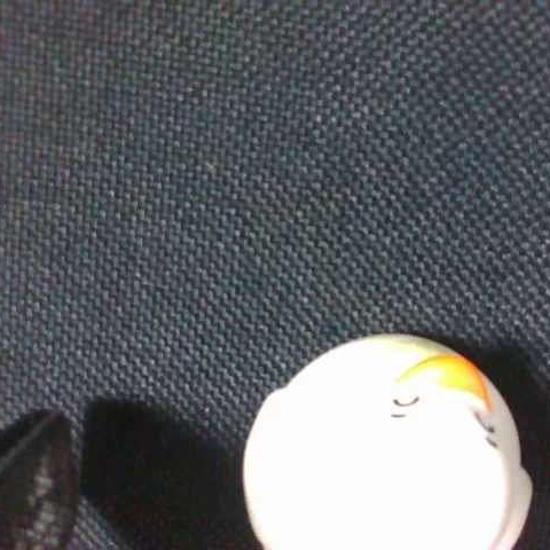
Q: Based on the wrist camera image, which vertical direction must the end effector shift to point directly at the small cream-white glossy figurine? Up.
